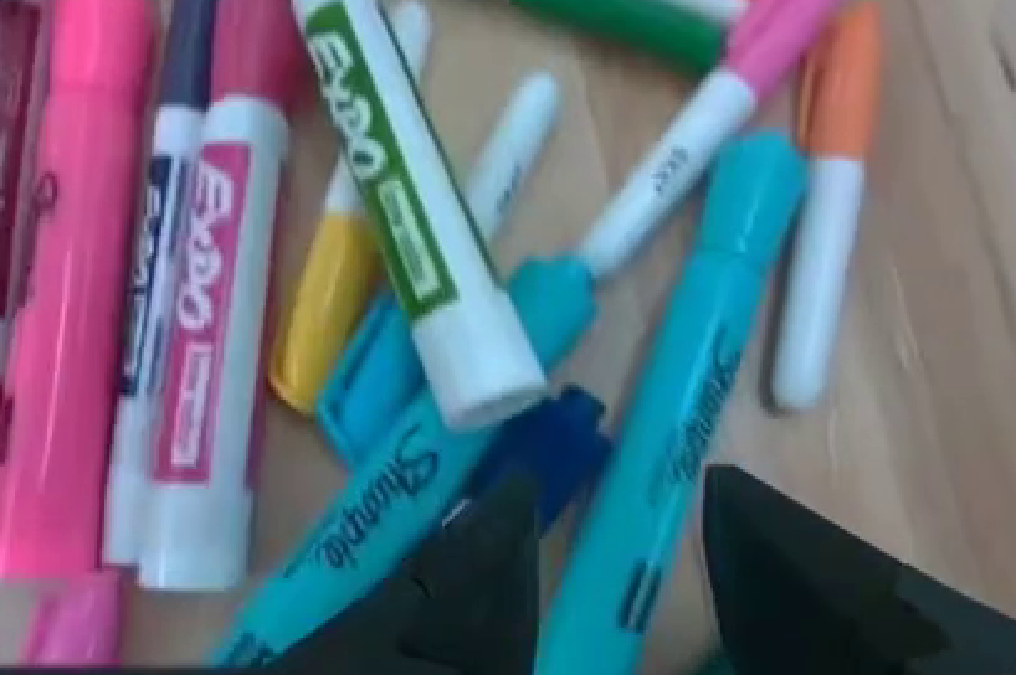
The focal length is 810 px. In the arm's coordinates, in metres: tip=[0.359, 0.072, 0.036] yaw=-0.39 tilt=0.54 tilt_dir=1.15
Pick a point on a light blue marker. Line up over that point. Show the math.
Light blue marker: pixel (671, 440)
Where the gripper would land: (601, 494)
Offset right in the image ≈ 0.012 m
Offset up in the image ≈ 0.009 m
Image right, in the arm's axes = (cos(yaw), sin(yaw)) = (cos(-0.39), sin(-0.39)) = (0.925, -0.380)
Image up, in the arm's axes = (-sin(yaw), cos(yaw)) = (0.380, 0.925)
Move = offset right × image right + offset up × image up = 0.012 × (0.925, -0.380) + 0.009 × (0.380, 0.925) = (0.015, 0.004) m
New position = tip + move = (0.359, 0.072) + (0.015, 0.004) = (0.374, 0.076) m
Distance to move = √(0.015² + 0.004²) = 0.016 m
Lined up before moving (within 0.02 m)? 0.016 < 0.02, so yes
